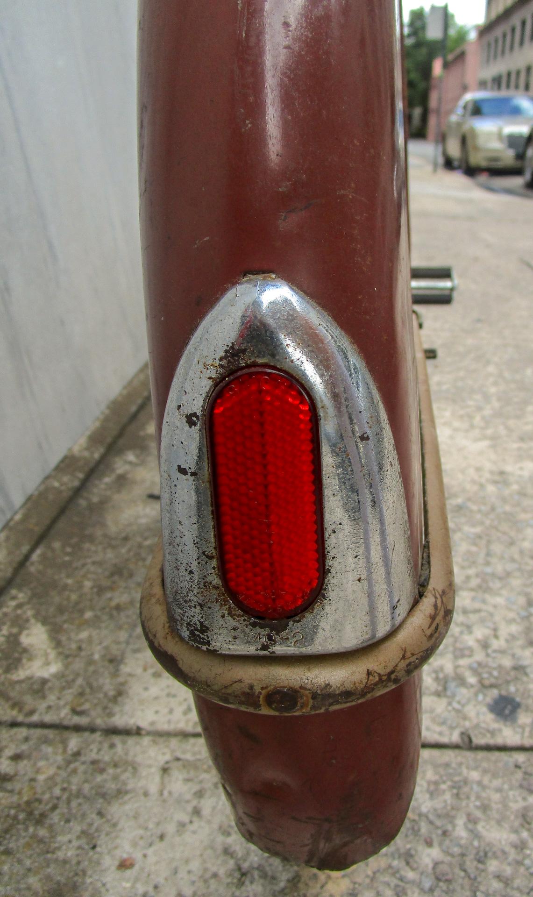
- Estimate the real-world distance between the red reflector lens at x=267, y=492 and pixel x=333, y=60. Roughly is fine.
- 15 cm.
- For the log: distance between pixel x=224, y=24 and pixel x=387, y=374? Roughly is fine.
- 13 cm.
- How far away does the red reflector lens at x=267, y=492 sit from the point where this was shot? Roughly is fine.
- 34 cm.
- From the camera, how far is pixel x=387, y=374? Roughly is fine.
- 36 cm.
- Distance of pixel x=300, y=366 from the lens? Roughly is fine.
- 34 cm.
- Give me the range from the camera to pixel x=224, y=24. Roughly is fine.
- 34 cm.
